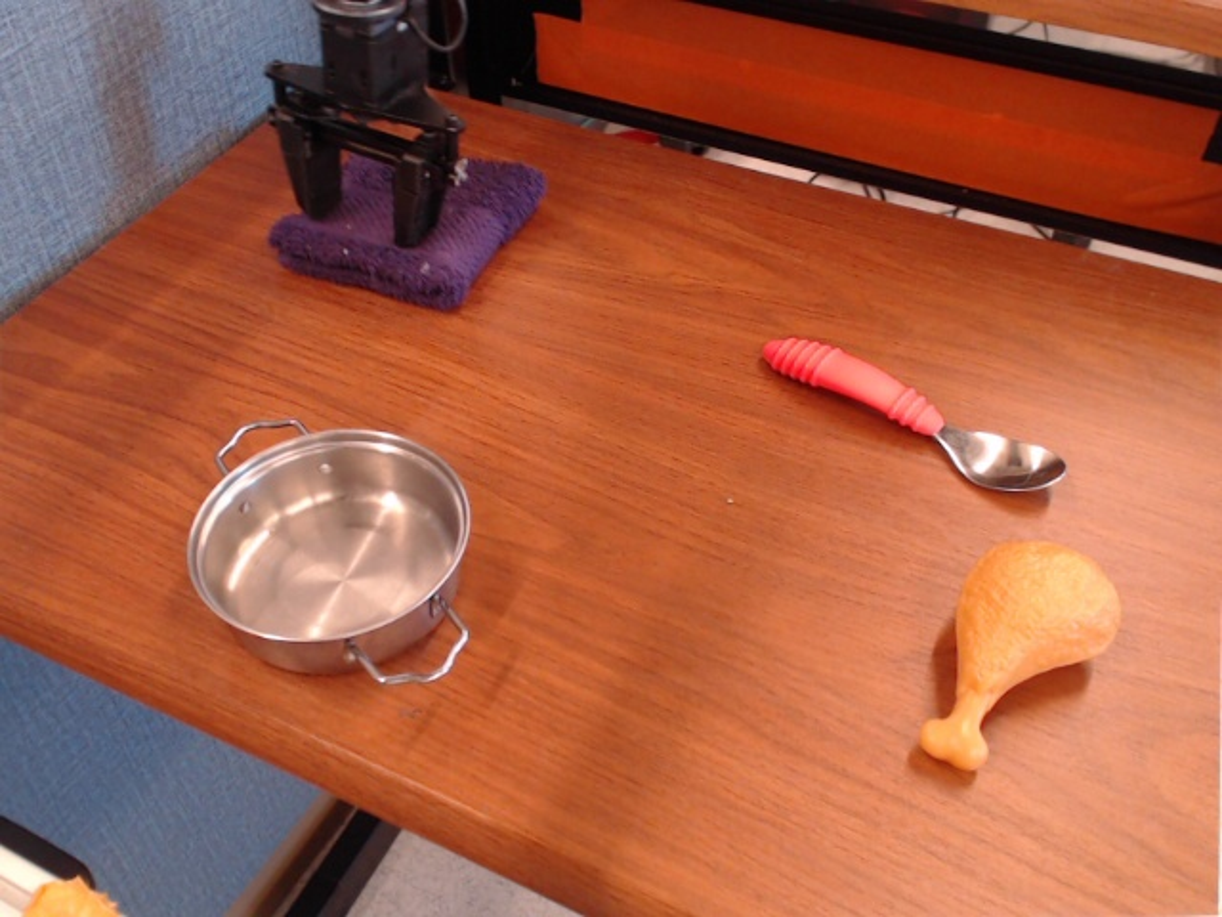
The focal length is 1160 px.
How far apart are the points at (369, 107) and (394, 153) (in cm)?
2.5
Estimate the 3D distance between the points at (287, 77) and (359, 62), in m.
0.048
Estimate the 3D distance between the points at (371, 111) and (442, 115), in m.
0.031
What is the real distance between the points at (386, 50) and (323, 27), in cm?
2.8
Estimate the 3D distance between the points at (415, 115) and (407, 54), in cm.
3.0
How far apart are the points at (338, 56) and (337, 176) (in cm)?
8.3
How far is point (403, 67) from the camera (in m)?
0.525
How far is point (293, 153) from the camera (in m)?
0.548
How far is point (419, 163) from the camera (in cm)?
52.1
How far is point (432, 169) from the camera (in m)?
0.529
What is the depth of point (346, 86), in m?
0.515
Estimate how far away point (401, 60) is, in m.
0.521
